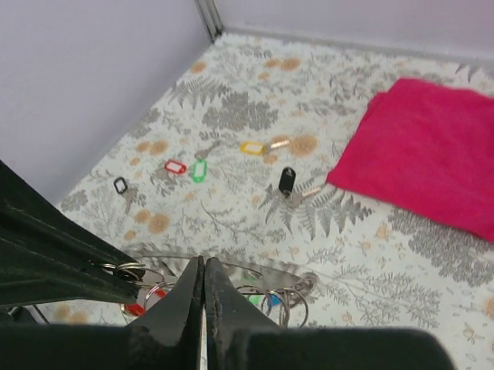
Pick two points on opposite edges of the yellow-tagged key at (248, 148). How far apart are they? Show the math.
Actual size ≈ 4.4 cm
Edges: (240, 148), (265, 148)
Apparent size = 265 − 240 = 25 px
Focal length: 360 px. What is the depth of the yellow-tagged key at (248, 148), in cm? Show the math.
Depth = focal length × actual size / apparent size = 360 × 4.4 / 25 = 63.4 cm
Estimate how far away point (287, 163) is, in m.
0.557
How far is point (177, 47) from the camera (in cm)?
84.4
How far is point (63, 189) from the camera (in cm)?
77.6
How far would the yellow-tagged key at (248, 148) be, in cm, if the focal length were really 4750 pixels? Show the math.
Depth = focal length × actual size / apparent size = 4750 × 4.4 / 25 = 836.0 cm
